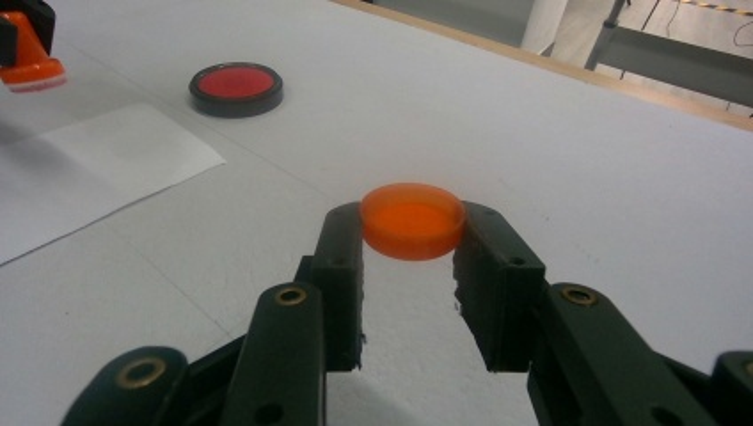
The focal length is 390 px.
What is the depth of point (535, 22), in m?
1.495
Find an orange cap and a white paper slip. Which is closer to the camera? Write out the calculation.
Orange cap: pixel (411, 212), depth ≈ 10.2 cm
White paper slip: pixel (87, 167), depth ≈ 22.7 cm
Compare the depths: 10.2 < 22.7
Answer: orange cap
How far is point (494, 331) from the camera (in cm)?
7.5
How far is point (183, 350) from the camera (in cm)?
15.2
